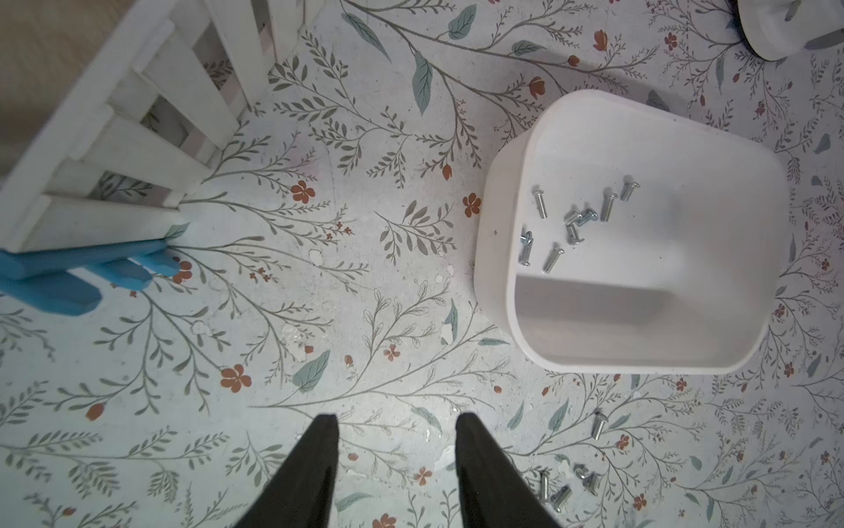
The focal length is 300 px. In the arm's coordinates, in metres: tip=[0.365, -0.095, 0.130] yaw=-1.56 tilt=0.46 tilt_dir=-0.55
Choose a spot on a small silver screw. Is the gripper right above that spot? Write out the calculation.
Small silver screw: at (537, 193)
Going straight down, the gripper lands at: (358, 321)
Gap right in the image: about 0.145 m
Gap up in the image: about 0.091 m
Image right, in the arm's axes = (cos(yaw), sin(yaw)) = (cos(-1.56), sin(-1.56)) = (0.011, -1.000)
Image up, in the arm's axes = (-sin(yaw), cos(yaw)) = (1.000, 0.011)
Move = gap right * image right + gap up * image up = 0.145 * (0.011, -1.000) + 0.091 * (1.000, 0.011) = (0.093, -0.144) m
Goal = tip + move = (0.365, -0.095) + (0.093, -0.144) = (0.458, -0.239) m
Length of the move = sqrt(0.093^2 + (-0.144)^2) = 0.171 m
Lined up (within 0.02 m)? 0.171 >= 0.02, so no
